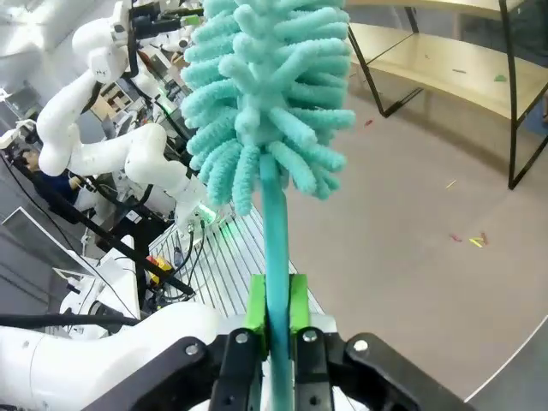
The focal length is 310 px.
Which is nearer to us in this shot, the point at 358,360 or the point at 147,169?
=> the point at 358,360
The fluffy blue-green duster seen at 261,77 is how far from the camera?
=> ~0.101 metres
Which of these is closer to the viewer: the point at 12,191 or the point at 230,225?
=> the point at 230,225
